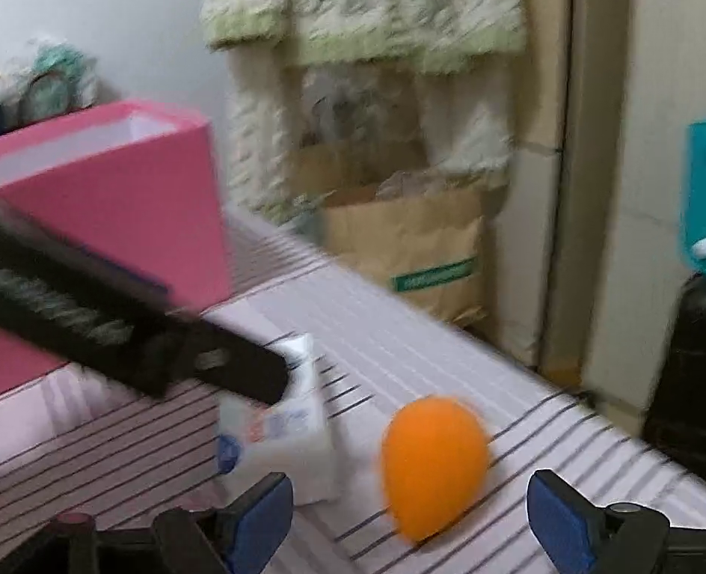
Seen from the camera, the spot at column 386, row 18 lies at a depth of 86.3 cm.
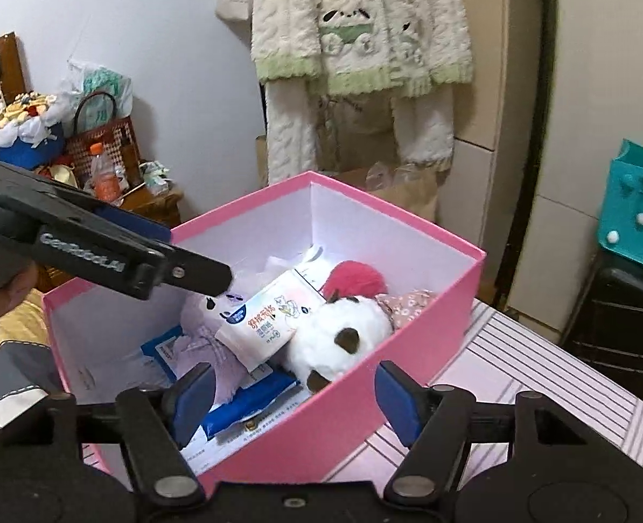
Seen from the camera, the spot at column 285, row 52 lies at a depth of 70.6 cm.
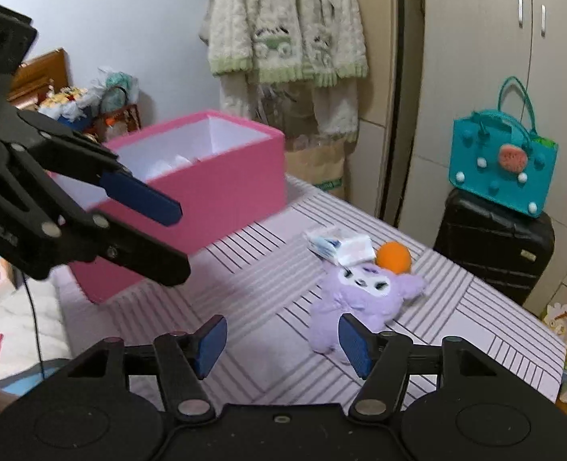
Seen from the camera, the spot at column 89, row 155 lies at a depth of 15.1 cm.
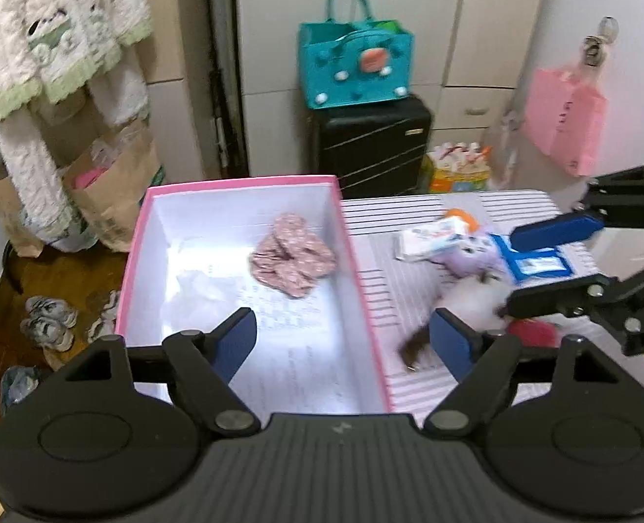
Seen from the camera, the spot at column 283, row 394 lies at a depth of 34.1 cm.
